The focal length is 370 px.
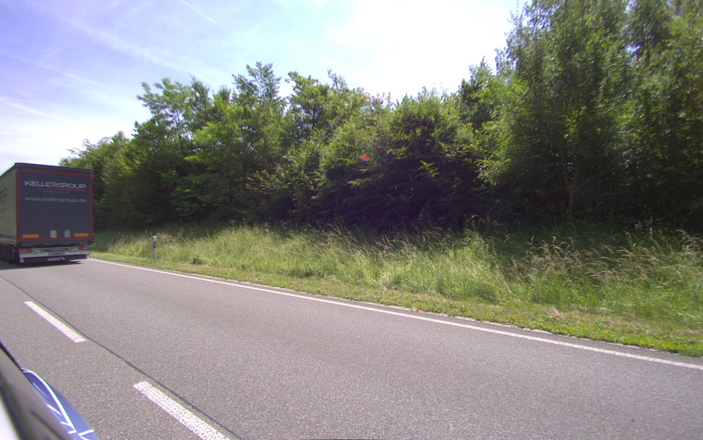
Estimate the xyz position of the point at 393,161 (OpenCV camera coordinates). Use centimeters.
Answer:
(176, -208, 1370)

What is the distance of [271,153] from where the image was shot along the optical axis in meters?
25.8

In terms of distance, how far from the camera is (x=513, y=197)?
1200 cm

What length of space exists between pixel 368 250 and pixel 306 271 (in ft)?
8.41

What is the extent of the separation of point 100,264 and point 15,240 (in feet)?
9.77

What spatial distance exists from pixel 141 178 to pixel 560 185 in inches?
1312

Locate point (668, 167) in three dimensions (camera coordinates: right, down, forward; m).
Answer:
(8.03, -1.25, 9.08)

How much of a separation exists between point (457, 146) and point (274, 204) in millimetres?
12006

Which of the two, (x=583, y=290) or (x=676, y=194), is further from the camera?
(x=676, y=194)

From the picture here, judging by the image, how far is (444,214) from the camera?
533 inches

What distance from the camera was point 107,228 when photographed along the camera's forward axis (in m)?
14.7

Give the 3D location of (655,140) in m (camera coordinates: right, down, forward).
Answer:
(8.86, -2.18, 10.46)

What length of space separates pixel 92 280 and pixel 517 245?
1234 cm

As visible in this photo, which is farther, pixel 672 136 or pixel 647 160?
pixel 647 160

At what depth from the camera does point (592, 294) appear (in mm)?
6522

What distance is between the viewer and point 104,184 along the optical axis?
14556 millimetres

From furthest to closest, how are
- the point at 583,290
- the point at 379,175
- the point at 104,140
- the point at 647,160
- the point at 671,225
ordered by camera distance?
the point at 104,140, the point at 379,175, the point at 647,160, the point at 671,225, the point at 583,290

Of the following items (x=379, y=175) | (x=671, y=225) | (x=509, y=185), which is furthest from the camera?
(x=379, y=175)

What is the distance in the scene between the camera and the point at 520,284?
735cm

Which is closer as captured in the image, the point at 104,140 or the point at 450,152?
the point at 450,152

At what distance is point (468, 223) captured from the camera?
13220 millimetres

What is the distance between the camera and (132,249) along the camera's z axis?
21.4m

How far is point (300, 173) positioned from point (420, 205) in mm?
8239
